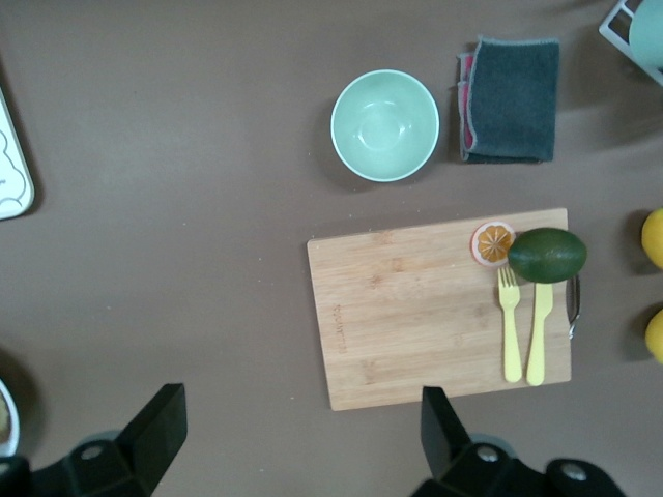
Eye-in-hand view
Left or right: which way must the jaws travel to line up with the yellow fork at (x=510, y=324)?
The yellow fork at (x=510, y=324)? right.
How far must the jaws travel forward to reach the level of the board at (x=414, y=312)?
Roughly 34.9 cm.
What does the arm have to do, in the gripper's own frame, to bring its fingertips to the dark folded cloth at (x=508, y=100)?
It's 21.9 cm to the right, 19.9 cm up and 32.8 cm forward in the gripper's frame.
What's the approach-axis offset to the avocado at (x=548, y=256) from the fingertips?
Still 28.5 cm.
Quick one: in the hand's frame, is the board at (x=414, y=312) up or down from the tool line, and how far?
The up/down move of the end effector in its own frame that lines it up with the board at (x=414, y=312) is 6.1 cm down.
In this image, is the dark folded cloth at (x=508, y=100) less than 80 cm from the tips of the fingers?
yes
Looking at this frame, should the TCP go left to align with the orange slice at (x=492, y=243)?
no
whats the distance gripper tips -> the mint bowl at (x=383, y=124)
Looks like 38.6 cm.
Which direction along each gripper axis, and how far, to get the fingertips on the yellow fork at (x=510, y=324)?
In gripper coordinates, the offset from the fingertips to the yellow fork at (x=510, y=324) is 24.2 cm to the right, 7.7 cm down and 34.5 cm forward.
